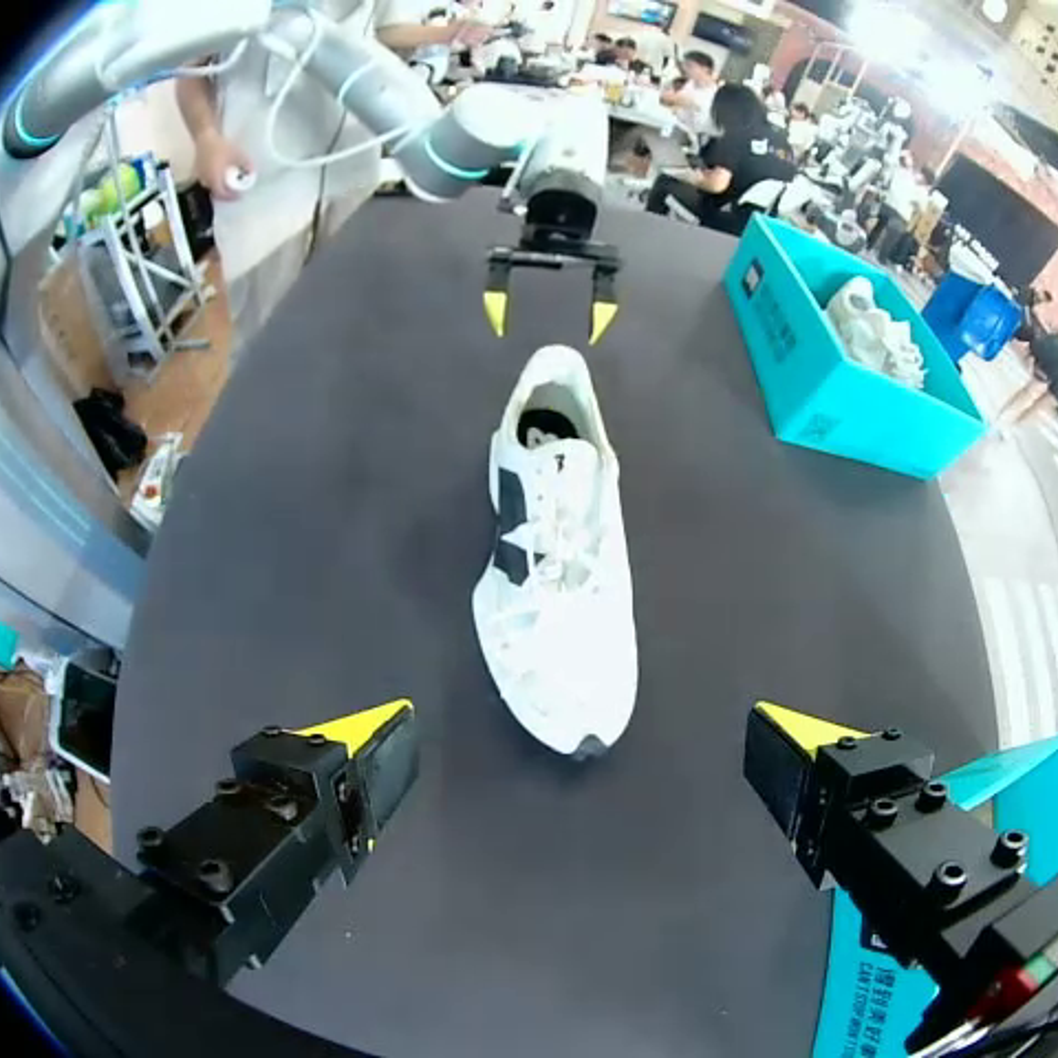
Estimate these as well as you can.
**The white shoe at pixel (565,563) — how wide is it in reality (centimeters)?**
Just about 9.2 cm.

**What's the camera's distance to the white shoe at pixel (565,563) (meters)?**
Looks like 0.290 m.

